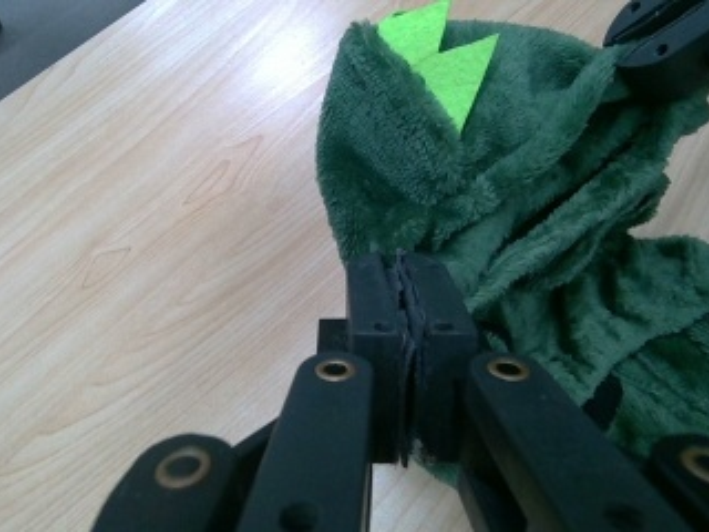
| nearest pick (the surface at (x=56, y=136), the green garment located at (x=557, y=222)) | green garment located at (x=557, y=222) |
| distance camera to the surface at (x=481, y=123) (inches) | 5.4 |
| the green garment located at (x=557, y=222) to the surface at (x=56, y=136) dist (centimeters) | 31.3 |
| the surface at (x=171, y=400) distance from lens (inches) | 8.4 |
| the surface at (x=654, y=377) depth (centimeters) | 17.9 |
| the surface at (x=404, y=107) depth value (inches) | 4.4 |
